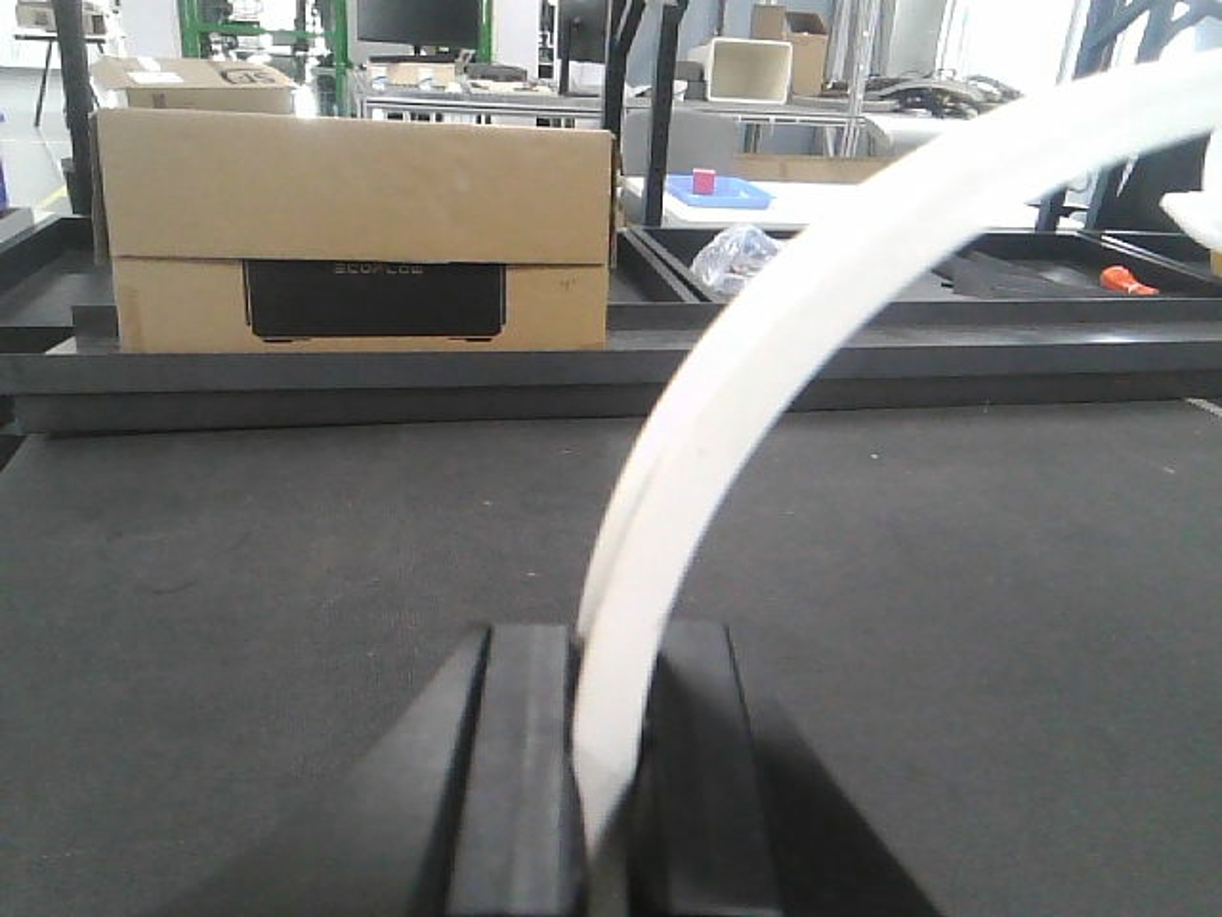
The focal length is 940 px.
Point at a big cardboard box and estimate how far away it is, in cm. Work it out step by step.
Pixel: (264, 234)
Opposite edges: (105, 230), (610, 230)
Apparent size = 610 − 105 = 505 px
True size ≈ 45.4 cm
Distance = focal length × true size ÷ apparent size = 940 × 45.4 ÷ 505 = 84.5 cm
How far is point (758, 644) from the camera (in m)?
0.649
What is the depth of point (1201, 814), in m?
0.531
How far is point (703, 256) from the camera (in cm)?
178.7
